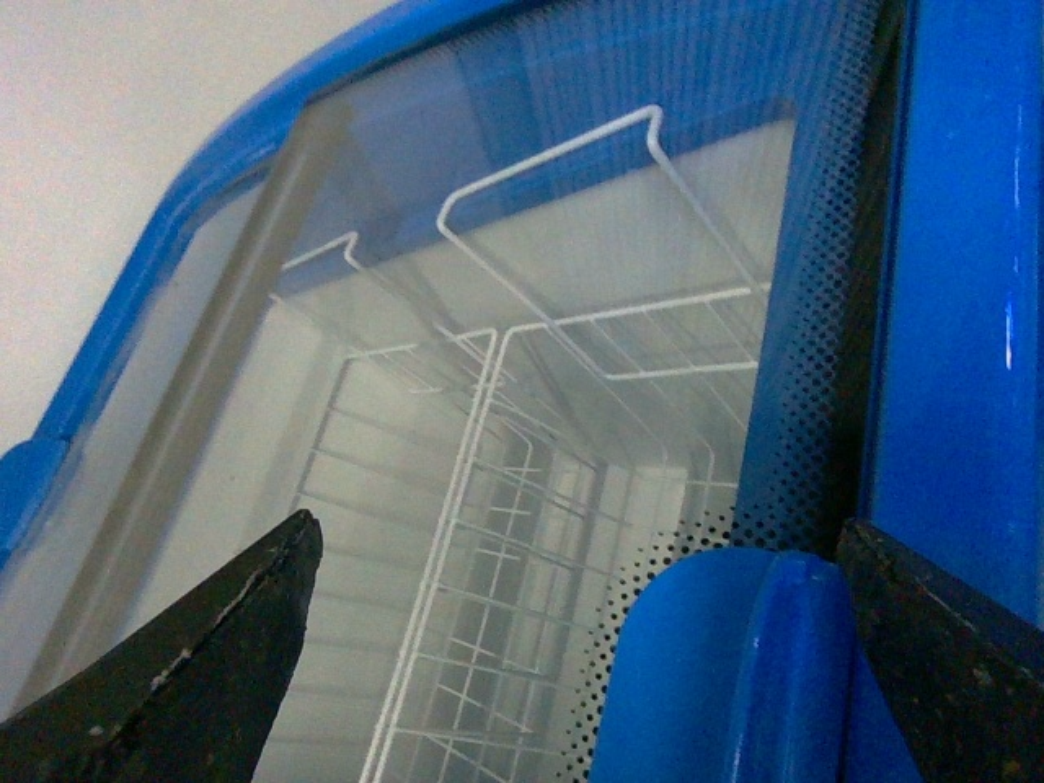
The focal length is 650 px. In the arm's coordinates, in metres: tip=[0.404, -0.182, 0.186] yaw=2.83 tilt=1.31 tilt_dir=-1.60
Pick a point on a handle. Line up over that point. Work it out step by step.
Handle: pixel (733, 669)
Spot straight below the gripper: (669, 582)
Offset right in the image ≈ 0.010 m
Offset up in the image ≈ -0.017 m
Image right, in the arm's axes = (cos(yaw), sin(yaw)) = (cos(2.83), sin(2.83)) = (-0.952, 0.307)
Image up, in the arm's axes = (-sin(yaw), cos(yaw)) = (-0.307, -0.952)
Move = offset right · image right + offset up · image up = 0.010 · (-0.952, 0.307) + (-0.017) · (-0.307, -0.952) = (-0.004, 0.019) m
New position = tip + move = (0.404, -0.182) + (-0.004, 0.019) = (0.400, -0.163) m
Length of the move = √((-0.004)² + 0.019²) = 0.019 m
Already lined up (within 0.02 m)? 0.019 < 0.02, so yes
